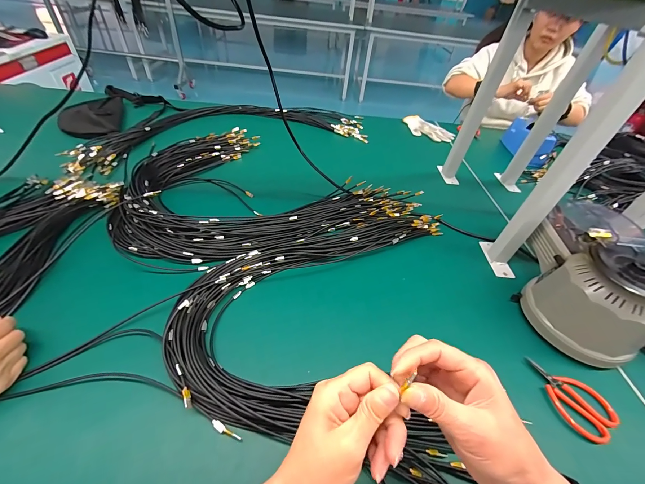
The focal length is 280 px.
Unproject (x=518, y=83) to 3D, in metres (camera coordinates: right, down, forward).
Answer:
(0.712, -0.576, 1.021)

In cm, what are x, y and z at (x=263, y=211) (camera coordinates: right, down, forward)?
(-13.6, -6.9, 64.7)

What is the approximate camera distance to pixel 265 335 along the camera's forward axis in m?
0.48

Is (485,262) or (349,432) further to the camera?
(485,262)

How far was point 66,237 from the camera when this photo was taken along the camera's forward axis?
53.1 centimetres

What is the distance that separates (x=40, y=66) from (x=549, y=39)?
8.011 ft

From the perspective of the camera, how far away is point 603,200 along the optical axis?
0.83m

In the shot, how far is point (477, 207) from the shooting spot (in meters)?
0.80

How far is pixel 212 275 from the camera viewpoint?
1.589 ft

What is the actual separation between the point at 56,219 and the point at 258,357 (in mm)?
460

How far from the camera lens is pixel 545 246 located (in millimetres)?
512

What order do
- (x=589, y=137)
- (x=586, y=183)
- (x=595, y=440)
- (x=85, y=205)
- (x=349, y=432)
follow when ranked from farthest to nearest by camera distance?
1. (x=586, y=183)
2. (x=85, y=205)
3. (x=589, y=137)
4. (x=595, y=440)
5. (x=349, y=432)

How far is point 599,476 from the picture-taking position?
385 mm

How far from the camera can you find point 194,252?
0.51 meters

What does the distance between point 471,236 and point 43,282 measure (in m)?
0.82

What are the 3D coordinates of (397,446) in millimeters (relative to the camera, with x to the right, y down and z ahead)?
(53, 145, 199)

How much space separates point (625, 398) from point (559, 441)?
0.376 feet

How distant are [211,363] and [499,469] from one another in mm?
333

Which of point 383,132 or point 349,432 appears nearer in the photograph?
point 349,432

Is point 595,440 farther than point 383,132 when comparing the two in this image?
No

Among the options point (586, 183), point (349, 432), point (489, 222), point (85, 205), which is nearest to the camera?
point (349, 432)

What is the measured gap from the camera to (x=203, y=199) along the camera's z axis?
2.106 feet

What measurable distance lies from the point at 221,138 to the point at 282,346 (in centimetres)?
64.7
